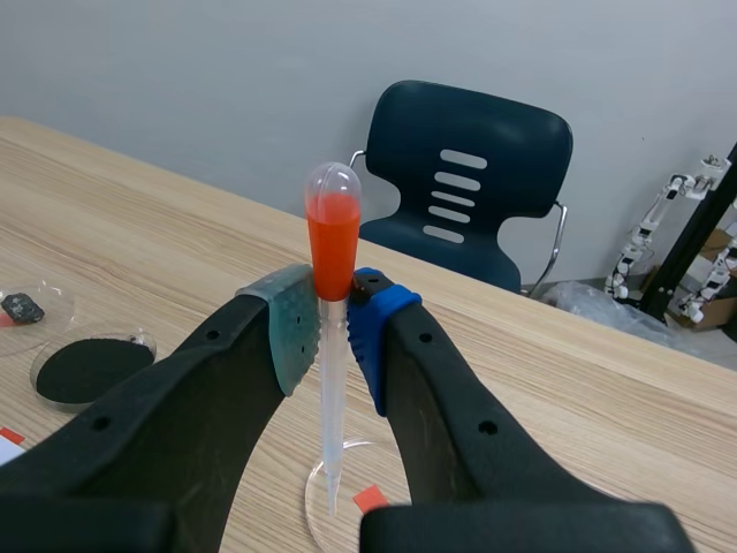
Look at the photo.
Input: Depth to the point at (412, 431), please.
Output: Approximately 81 millimetres.
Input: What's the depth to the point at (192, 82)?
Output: 967 millimetres, roughly.
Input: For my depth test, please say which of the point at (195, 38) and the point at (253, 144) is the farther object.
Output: I think the point at (253, 144).
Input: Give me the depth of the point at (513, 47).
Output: That's 1081 millimetres.
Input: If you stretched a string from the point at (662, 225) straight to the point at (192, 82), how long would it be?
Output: 1513 millimetres
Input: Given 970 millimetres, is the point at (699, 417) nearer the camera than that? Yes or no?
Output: Yes
